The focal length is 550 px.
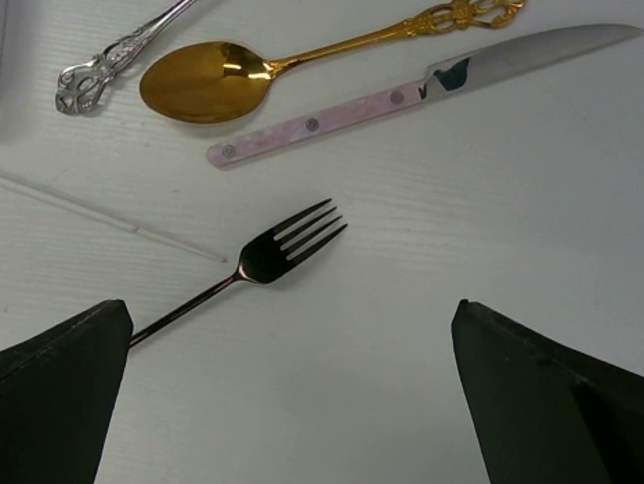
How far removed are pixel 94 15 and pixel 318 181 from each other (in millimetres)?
152

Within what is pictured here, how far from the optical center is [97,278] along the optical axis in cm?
29.1

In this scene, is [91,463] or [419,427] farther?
[419,427]

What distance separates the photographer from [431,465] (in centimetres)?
29.6

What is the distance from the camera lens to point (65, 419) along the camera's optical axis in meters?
0.11

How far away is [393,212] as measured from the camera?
292mm

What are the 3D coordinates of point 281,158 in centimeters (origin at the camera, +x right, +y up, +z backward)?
(-2.2, 4.5, -29.1)

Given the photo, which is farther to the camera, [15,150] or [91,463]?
[15,150]

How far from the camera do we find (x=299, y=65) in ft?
0.95

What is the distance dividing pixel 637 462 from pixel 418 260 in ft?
0.73

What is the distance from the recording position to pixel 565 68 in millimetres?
292

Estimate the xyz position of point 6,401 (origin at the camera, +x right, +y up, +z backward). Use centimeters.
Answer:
(-5.1, -2.6, -8.5)

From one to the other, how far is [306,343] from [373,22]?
6.87 inches

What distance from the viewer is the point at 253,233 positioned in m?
0.29

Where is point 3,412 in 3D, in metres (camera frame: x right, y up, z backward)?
(-0.051, -0.027, -0.084)

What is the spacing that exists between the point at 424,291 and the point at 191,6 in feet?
0.65

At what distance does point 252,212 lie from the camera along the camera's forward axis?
29.1 cm

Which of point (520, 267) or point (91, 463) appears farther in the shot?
point (520, 267)

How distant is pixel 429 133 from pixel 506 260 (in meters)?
0.08

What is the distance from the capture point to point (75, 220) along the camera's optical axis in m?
0.29

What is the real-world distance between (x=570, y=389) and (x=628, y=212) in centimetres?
24.4
